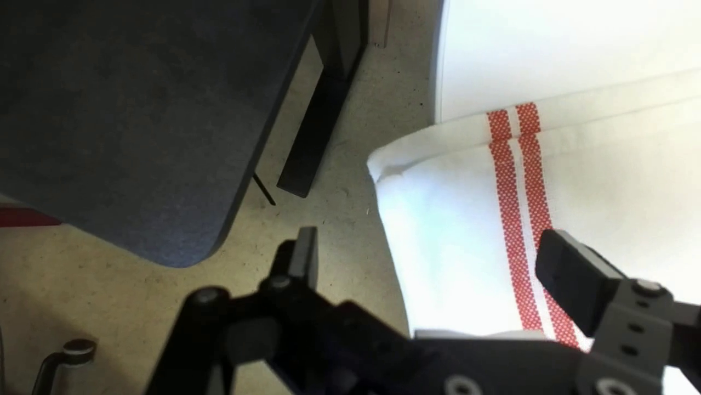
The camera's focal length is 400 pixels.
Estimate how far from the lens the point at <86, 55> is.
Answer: 193 mm
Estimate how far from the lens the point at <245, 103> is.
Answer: 191 mm
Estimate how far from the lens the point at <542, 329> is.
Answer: 191 mm
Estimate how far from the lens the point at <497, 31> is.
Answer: 194 mm
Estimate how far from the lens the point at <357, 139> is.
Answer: 956 mm
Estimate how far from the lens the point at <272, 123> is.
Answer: 197 mm
